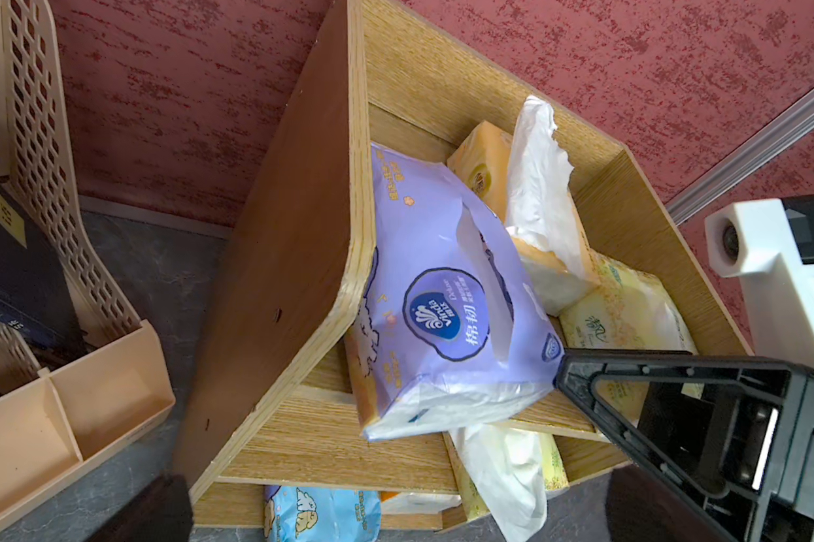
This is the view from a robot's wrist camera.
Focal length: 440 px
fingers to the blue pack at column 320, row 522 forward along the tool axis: 201 mm.
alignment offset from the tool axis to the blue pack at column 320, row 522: Left 77 mm, then down 326 mm.
